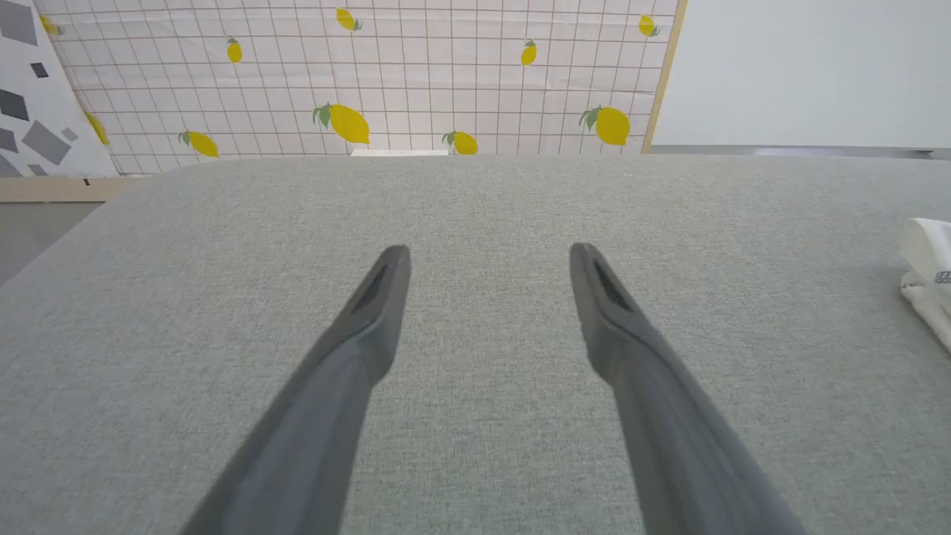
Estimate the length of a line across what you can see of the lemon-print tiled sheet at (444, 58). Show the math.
Actual size ≈ 125.2 cm
Opposite edges: (60, 58), (663, 58)
Size in pixels = 663 - 60 = 603 px
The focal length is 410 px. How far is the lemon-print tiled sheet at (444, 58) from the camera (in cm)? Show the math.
Distance = focal length · actual size / size in pixels = 410 · 125.2 / 603 = 85.1 cm
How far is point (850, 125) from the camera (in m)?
1.134
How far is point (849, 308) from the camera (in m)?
0.239
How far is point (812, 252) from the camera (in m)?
0.282
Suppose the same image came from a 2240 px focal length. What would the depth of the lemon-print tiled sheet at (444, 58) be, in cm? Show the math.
Distance = focal length · actual size / size in pixels = 2240 · 125.2 / 603 = 465.1 cm
